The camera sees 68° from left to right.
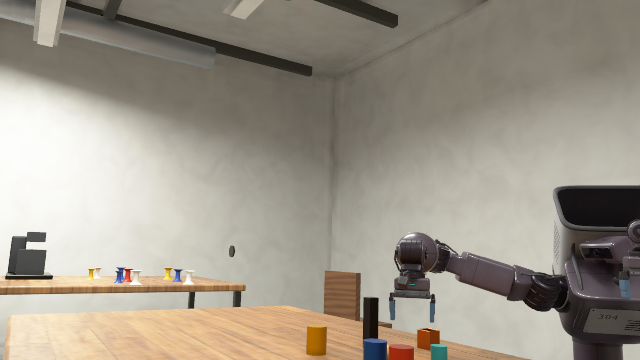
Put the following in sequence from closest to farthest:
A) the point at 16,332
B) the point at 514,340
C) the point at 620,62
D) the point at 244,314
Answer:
1. the point at 16,332
2. the point at 244,314
3. the point at 620,62
4. the point at 514,340

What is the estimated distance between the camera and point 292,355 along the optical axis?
1.384 metres

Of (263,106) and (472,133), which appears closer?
(472,133)

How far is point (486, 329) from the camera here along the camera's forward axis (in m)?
4.962

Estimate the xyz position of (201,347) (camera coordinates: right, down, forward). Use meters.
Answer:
(-0.363, 0.513, 1.460)

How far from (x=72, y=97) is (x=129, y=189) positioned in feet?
4.264

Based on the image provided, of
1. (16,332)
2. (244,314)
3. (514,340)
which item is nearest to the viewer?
(16,332)

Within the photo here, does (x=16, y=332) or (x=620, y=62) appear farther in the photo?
(x=620, y=62)

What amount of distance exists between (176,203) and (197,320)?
455.0 cm

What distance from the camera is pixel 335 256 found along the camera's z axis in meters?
7.443

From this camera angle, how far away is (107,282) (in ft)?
13.510

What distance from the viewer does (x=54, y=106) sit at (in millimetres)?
5706

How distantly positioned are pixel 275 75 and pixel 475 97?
10.574 ft

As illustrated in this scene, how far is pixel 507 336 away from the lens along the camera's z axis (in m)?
4.746

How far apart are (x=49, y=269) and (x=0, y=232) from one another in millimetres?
651

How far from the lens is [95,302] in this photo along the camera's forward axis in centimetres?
569.8

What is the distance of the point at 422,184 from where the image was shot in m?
5.988

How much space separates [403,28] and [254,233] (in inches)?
136.86

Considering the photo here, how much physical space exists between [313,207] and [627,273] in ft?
20.412

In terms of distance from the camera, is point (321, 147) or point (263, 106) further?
point (321, 147)

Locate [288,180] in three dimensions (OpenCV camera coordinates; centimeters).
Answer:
(-48.2, 0.8, 729.9)

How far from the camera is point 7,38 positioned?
5527 millimetres

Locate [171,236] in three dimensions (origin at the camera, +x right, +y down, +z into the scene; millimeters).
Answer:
(-1950, 742, 6263)
